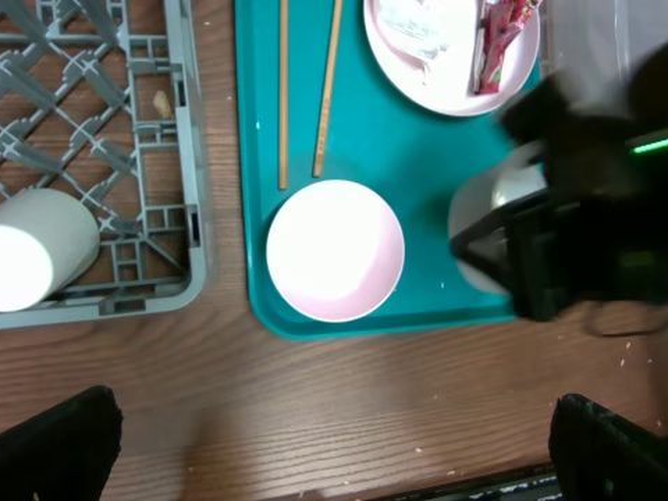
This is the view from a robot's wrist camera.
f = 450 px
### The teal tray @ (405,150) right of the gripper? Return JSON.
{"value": true}

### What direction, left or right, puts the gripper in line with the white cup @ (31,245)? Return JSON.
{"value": "left"}

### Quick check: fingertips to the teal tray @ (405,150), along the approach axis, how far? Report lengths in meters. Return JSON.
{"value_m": 0.371}

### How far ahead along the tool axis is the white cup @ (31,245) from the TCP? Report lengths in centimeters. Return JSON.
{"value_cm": 17.4}

